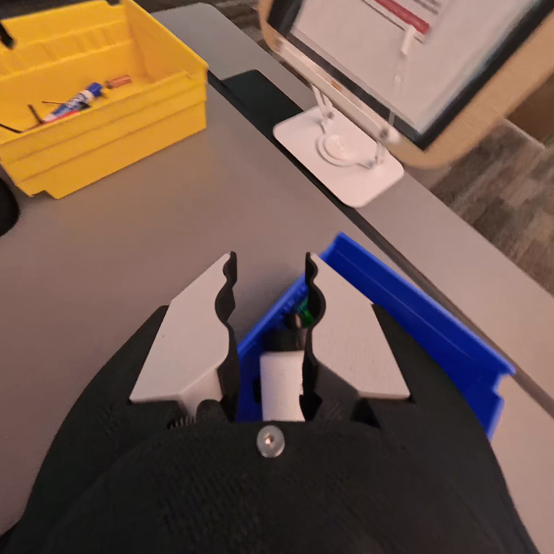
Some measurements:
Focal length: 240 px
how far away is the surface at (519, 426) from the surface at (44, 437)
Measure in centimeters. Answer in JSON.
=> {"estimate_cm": 55.1}
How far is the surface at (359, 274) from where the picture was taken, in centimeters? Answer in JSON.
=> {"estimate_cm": 28.2}
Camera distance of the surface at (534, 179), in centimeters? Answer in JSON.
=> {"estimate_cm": 167.4}
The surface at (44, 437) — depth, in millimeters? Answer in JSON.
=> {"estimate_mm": 242}
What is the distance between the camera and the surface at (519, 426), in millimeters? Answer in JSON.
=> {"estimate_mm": 315}
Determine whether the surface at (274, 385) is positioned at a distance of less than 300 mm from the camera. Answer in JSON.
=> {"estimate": true}
